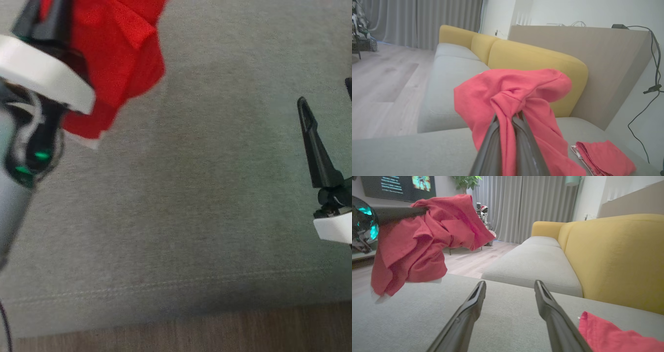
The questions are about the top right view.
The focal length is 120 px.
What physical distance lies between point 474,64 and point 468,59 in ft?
0.718

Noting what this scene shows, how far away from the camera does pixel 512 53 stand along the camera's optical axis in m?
1.023

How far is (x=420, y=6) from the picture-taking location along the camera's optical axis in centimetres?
256.3

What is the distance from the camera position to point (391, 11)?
2.384m

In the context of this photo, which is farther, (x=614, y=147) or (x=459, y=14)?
(x=459, y=14)

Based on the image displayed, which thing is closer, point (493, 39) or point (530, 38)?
point (530, 38)

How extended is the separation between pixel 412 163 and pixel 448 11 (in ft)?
11.728

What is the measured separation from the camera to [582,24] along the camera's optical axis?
1.043 metres

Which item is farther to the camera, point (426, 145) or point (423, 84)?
point (423, 84)

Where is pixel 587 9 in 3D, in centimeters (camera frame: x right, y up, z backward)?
(68.4, 73.4, -100.2)

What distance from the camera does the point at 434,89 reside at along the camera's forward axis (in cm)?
62.2

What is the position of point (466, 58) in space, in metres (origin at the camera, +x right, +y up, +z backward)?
(-0.487, 0.402, -1.372)

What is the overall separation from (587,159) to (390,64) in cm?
234.6

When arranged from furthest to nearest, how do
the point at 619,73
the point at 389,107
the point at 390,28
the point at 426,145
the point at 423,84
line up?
the point at 390,28
the point at 423,84
the point at 389,107
the point at 619,73
the point at 426,145

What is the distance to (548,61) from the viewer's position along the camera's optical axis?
0.693 meters

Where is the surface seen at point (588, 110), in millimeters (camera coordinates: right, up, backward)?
(518, -110, -762)

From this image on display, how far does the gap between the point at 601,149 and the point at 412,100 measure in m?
1.329

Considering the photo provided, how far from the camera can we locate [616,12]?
81.0 centimetres

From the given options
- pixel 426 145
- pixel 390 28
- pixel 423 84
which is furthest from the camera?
pixel 390 28

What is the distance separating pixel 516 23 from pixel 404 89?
158.6 centimetres

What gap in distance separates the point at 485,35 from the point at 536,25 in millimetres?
827

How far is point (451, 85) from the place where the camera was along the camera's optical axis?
2.190ft
